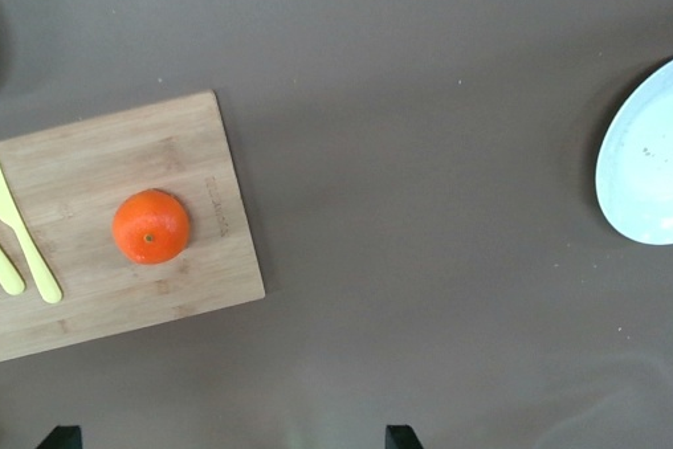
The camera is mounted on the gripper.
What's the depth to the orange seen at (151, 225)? It's about 49.2 centimetres away.
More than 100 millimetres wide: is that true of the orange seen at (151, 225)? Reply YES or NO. NO
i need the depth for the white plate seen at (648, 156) Close to 58.7 centimetres.
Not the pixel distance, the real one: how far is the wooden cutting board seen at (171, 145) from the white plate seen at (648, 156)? Roughly 54.1 centimetres in a straight line.
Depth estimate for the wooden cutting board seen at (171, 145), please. 51.7 centimetres from the camera.
